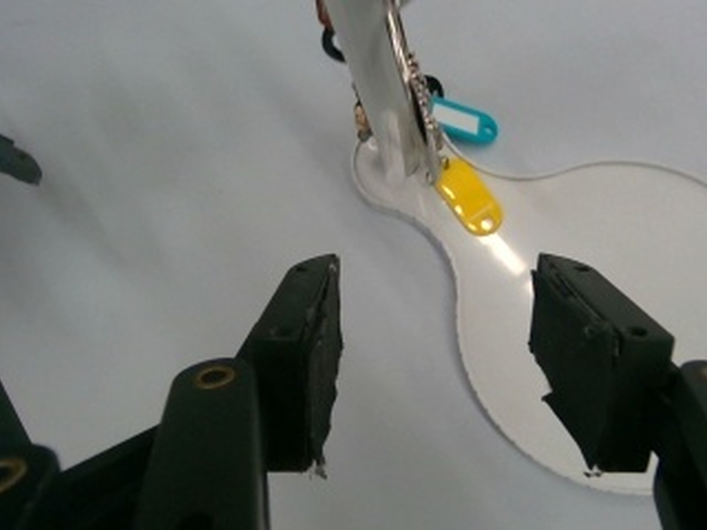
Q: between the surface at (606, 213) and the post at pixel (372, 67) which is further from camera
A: The surface at (606, 213)
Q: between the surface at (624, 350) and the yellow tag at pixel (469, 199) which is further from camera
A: The yellow tag at pixel (469, 199)
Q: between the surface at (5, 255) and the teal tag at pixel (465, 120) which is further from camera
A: The surface at (5, 255)
